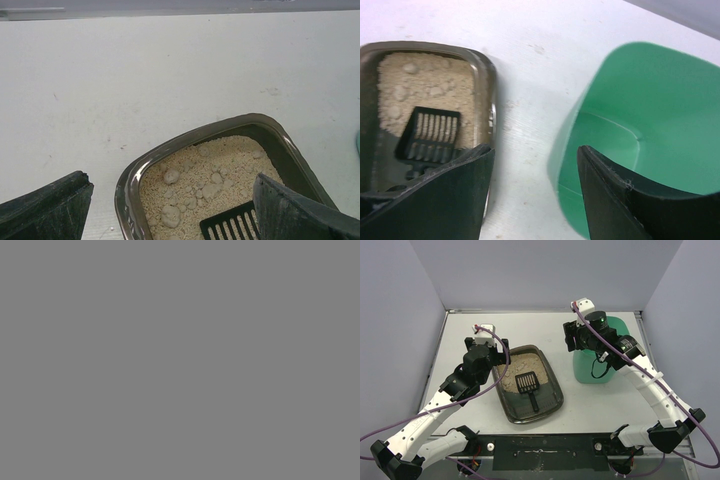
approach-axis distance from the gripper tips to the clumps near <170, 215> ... 83 millimeters
